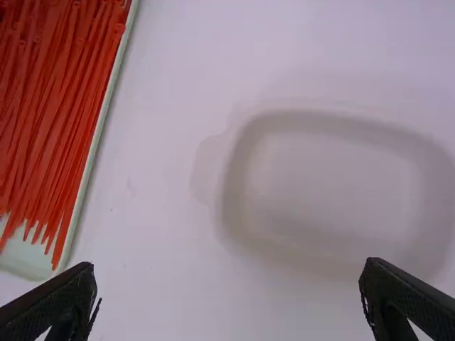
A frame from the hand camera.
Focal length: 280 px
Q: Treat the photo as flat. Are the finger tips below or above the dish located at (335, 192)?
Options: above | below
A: below
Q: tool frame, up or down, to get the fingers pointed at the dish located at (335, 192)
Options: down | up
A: down
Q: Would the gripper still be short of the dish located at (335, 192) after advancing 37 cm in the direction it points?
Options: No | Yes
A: No
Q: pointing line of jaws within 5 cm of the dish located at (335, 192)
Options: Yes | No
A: No
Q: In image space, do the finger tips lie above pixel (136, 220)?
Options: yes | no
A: no
